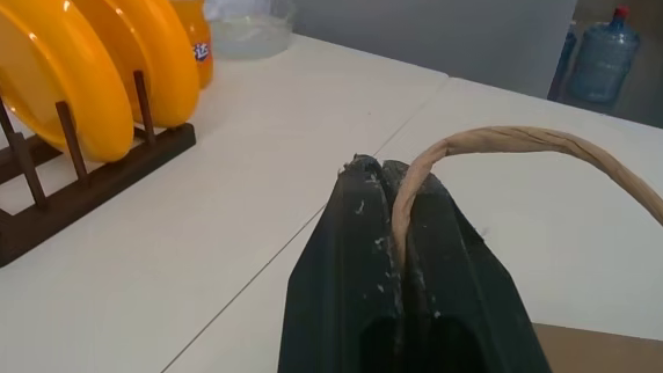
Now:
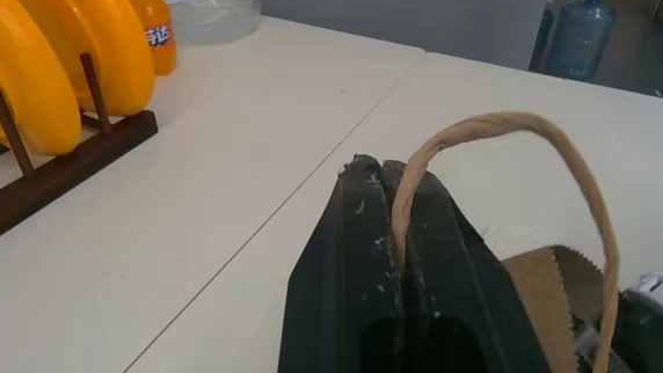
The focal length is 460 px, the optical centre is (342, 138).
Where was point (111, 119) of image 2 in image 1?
[156, 131]
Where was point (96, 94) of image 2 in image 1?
[145, 107]
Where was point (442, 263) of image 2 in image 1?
on the gripper
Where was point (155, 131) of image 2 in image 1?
[194, 143]
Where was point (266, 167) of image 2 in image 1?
[297, 181]
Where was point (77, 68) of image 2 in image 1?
[131, 84]
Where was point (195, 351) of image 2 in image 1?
[232, 349]
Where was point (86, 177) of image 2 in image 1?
[131, 183]
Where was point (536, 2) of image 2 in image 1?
[559, 30]
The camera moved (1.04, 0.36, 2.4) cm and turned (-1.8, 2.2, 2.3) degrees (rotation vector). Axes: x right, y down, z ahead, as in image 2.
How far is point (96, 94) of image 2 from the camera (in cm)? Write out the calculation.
Same point in image 1: (145, 107)
Lens distortion: small
With the camera's turn undone = (145, 107) rotated by (1.8, -2.2, -2.3) degrees = (122, 100)
Parallax in x = 122 - 96 = 26 px
Pixels from centre = 122 - 342 = -220 px
Depth = (focal length · move right - pixels from centre · move ahead) / parallax = (460 · 1.04 - (-220) · 2.4) / 26 = (478.4 - (-528)) / 26 = 1006.4 / 26 = 38.7 cm
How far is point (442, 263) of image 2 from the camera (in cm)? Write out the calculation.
Same point in image 1: it moves with the camera, so can't triangulate
Estimated depth ≈ 6.2 cm
